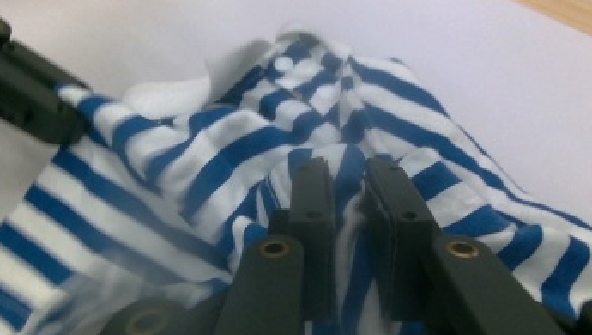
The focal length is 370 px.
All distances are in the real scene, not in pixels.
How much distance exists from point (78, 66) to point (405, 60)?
0.681 ft

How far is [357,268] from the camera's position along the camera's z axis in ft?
0.306

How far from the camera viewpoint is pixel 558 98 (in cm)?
21.5

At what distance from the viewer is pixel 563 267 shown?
0.100m

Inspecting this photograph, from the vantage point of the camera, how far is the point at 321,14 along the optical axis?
271 millimetres

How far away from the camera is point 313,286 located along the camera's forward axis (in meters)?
0.078

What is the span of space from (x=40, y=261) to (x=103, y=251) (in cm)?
2.0

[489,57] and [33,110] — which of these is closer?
[33,110]

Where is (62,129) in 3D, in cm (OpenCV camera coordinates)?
(-8.6, -1.4, 14.0)

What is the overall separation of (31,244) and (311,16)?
0.219 meters

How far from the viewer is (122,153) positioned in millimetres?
146

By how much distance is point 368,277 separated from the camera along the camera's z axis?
91 mm

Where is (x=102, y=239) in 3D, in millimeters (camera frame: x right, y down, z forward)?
(-73, 27, 144)

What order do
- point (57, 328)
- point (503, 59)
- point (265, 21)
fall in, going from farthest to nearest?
point (265, 21), point (503, 59), point (57, 328)

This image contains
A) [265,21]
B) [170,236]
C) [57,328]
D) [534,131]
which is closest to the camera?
[57,328]

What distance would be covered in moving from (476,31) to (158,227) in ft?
0.795

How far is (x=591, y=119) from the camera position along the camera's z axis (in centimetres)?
20.4

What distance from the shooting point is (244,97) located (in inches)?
7.12

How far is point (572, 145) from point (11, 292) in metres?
0.258

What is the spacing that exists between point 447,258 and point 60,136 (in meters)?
0.142

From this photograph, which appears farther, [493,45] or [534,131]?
[493,45]

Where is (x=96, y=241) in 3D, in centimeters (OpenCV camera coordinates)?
(-7.5, 2.8, 14.3)
